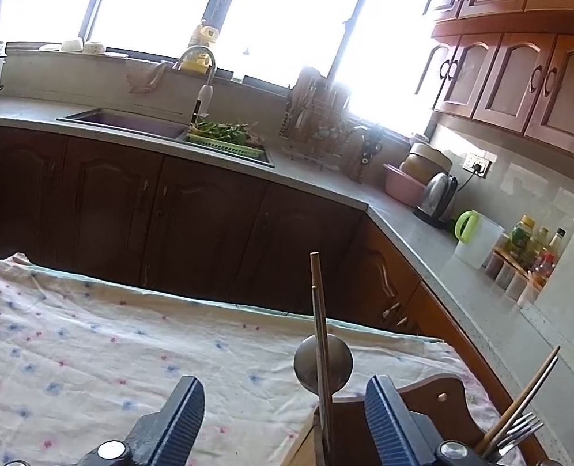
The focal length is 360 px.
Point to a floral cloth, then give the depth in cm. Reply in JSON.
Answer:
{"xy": [39, 374], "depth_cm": 26.9}

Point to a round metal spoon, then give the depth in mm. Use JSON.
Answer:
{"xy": [306, 365], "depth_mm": 199}

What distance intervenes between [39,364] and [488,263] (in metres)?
1.187

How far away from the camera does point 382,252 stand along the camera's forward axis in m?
1.061

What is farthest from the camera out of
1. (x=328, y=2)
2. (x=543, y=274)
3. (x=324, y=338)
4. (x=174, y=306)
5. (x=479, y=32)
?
(x=328, y=2)

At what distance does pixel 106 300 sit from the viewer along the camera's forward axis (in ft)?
1.332

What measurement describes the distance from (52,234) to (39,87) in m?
0.866

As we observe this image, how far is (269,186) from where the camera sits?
118.0 cm

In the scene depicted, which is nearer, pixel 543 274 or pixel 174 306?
pixel 174 306

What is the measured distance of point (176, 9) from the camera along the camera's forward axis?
152.0 centimetres

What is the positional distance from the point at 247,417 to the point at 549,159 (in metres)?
1.224

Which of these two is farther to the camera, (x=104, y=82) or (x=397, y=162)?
(x=397, y=162)

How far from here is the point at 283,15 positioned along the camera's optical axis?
1.606 m

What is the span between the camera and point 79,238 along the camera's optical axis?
1.144m

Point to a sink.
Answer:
(125, 120)

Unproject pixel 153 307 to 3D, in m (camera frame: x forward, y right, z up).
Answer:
(0.423, -0.170, -0.091)

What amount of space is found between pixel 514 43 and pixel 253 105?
1149 millimetres

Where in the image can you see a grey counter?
(414, 224)

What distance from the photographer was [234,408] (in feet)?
1.081

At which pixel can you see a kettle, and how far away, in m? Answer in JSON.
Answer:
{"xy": [437, 196], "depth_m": 1.346}

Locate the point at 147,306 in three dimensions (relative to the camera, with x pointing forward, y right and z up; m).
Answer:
(0.422, -0.177, -0.089)

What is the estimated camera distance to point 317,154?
155.9 cm
